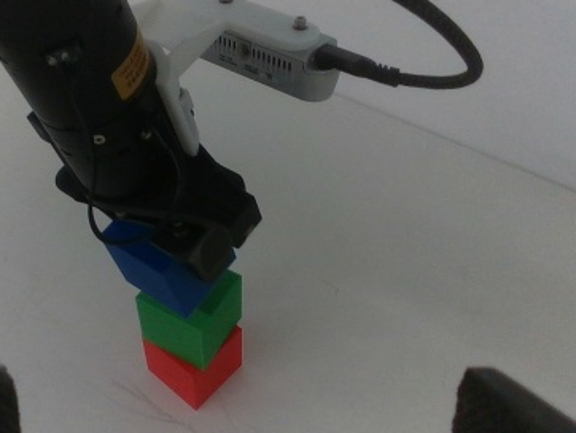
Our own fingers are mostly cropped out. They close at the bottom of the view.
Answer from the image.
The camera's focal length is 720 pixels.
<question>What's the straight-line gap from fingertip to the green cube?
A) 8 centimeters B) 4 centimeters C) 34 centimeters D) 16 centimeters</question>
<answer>C) 34 centimeters</answer>
